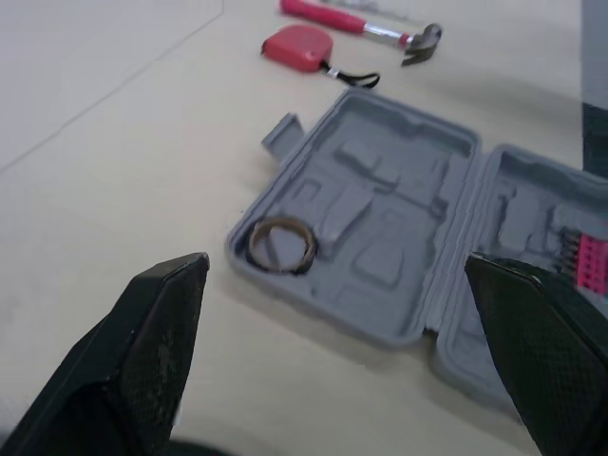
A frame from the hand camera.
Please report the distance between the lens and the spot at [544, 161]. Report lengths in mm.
About 279 millimetres.
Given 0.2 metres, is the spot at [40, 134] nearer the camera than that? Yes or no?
No.
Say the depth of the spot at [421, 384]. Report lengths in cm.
Close to 18.8 centimetres.
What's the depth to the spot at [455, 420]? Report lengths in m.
Looks like 0.179 metres.
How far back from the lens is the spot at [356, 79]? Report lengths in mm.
350 millimetres, roughly.
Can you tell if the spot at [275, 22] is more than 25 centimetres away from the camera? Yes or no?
Yes.
